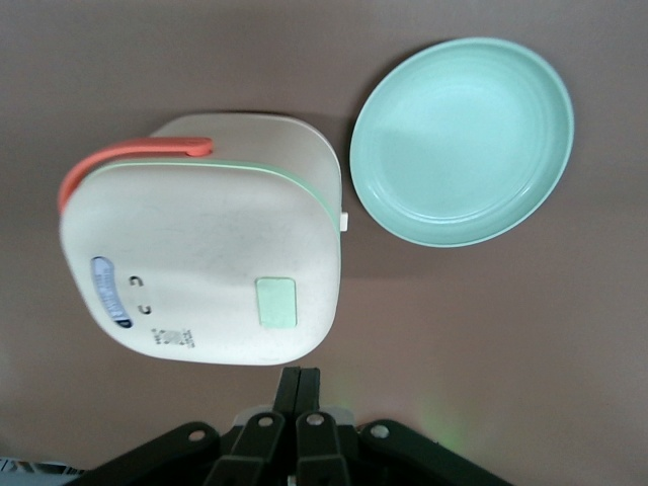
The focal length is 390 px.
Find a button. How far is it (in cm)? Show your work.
Location: (275, 303)
Edge pixels: (257, 304), (296, 302)
Size in the image = √((296 − 257)² + (304 − 302)²) = 39 px
Physical size ≈ 2.5 cm
Depth = focal length × physical size / size in the image = 390 × 2.5 / 39 = 25.0 cm
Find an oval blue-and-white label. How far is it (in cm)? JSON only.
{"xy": [110, 292], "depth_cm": 26.2}
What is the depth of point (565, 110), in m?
0.34
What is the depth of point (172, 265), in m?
0.25
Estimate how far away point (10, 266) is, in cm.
50.2
